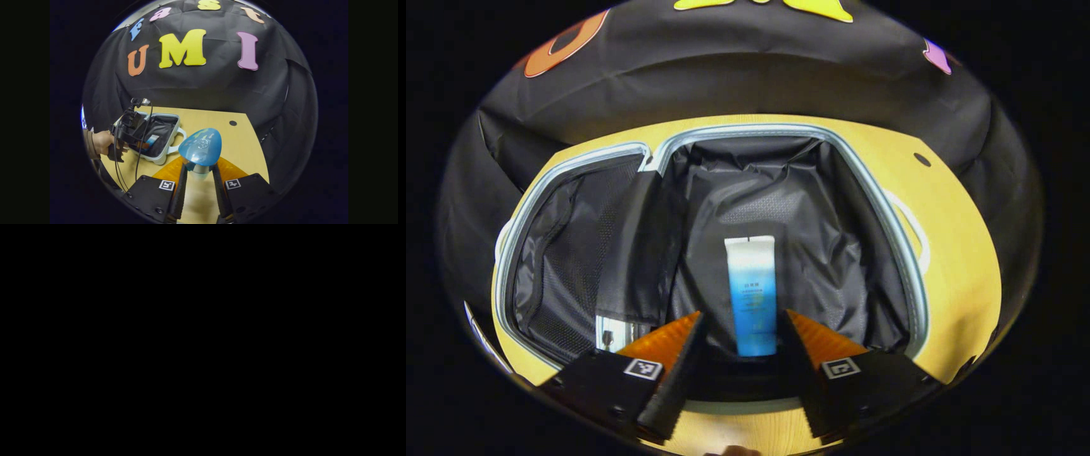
From the viewpoint of this photo, the spot at (x=153, y=150) is 0.430 m away.
The photo places the light wooden table near (x=245, y=146) at a depth of 0.493 m.
As the crow flies, the light wooden table near (x=245, y=146) to the spot at (x=174, y=59) is 0.785 m.
Comparing the spot at (x=174, y=59) with the spot at (x=164, y=181), the nearer to the camera is the spot at (x=164, y=181).
From the lens, the spot at (x=160, y=131) is about 0.564 m away.
Looking through the camera, the spot at (x=192, y=67) is about 0.614 m away.
